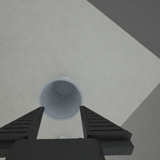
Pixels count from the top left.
The 3D distance between the spot at pixel [46, 61] and the cup at [61, 99] comes to 103 millimeters.
The 3D distance between the spot at pixel [53, 29] and the spot at pixel [37, 4] comes to 64 millimeters.
The 3D distance between the spot at pixel [9, 115] and the spot at pixel [104, 98] comes to 271 millimeters.
The 3D distance between the spot at pixel [86, 45] and the spot at pixel [156, 8] comes to 1128 millimeters.
The camera is separated from the cup at [61, 99] by 229 millimeters.
From the lens, the spot at pixel [104, 98] is about 270 millimeters away.
The spot at pixel [9, 115] sits 253 millimeters from the camera.
From where the picture was taken, the spot at pixel [156, 8] is about 953 millimeters away.
